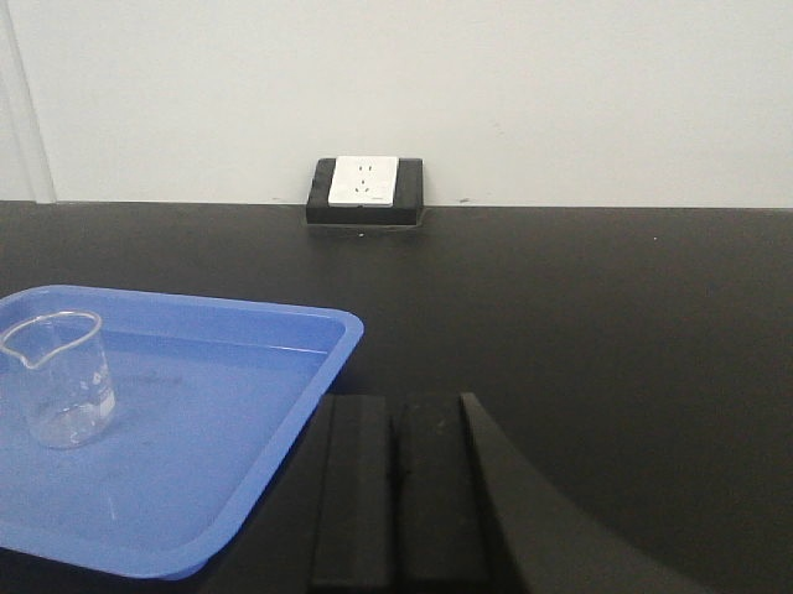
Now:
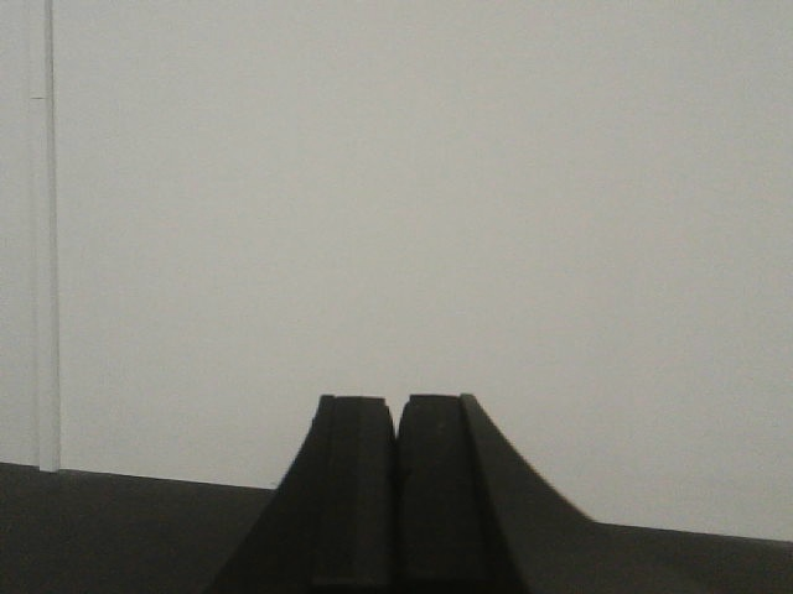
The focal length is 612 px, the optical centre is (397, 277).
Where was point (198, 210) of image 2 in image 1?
out of view
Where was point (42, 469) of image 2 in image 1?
[40, 202]
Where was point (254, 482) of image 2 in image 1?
[257, 198]
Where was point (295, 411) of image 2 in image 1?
[290, 122]
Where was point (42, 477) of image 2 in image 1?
[41, 205]
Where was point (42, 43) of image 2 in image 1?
out of view
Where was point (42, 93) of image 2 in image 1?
out of view
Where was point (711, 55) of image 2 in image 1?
out of view
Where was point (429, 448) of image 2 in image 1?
on the gripper
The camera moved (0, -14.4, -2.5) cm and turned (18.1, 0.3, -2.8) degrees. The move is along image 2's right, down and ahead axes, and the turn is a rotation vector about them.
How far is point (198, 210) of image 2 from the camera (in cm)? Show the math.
Match in image 1: out of view, so can't triangulate
Depth by eye: about 89.8 cm
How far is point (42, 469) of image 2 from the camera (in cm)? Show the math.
Match in image 1: (40, 202)
Lens distortion: small
With the camera's turn undone = (40, 202) rotated by (-18.1, -0.3, 2.8) degrees = (33, 379)
Shift in y = 379 - 469 = -90 px
Pixels from centre = 379 - 277 = 102 px
Depth = (focal length * move down - pixels from centre * move ahead) / shift = (612 * (-14.4) - 102 * (-2.5)) / (-90) = (-8812.8 - (-255)) / (-90) = -8557.8 / (-90) = 95.1 cm
